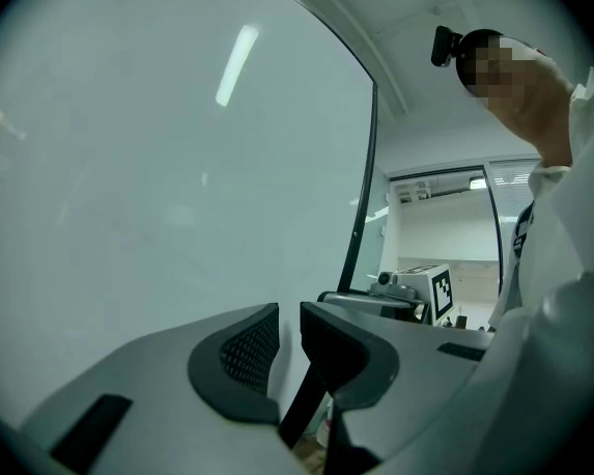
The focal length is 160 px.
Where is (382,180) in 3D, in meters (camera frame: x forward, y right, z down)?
(1.278, 0.774, -0.503)

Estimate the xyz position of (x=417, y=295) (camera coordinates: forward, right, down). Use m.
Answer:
(0.164, 0.149, 0.072)

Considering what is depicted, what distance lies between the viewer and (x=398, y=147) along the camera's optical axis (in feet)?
4.519

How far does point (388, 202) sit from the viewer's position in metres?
1.288

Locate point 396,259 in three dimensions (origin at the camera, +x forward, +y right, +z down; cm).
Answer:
(258.7, 180.1, 41.4)

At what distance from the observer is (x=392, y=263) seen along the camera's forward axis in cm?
240.0

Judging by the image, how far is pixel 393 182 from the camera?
4.528 ft

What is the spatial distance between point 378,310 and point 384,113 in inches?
93.05

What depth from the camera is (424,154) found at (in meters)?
1.163

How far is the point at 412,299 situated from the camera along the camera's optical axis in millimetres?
160

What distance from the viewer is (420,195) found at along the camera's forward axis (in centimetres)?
245.8

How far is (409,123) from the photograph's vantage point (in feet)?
4.459

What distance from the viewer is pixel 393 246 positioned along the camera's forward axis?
7.822 ft
